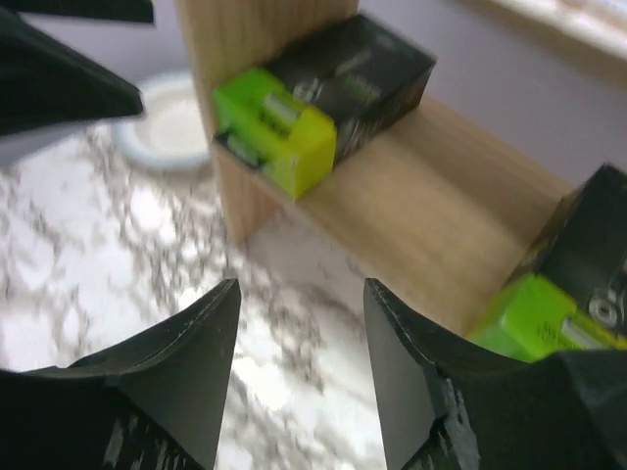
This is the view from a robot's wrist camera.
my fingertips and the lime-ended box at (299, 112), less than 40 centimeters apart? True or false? true
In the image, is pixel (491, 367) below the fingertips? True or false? true
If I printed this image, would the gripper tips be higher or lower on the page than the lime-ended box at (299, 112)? lower
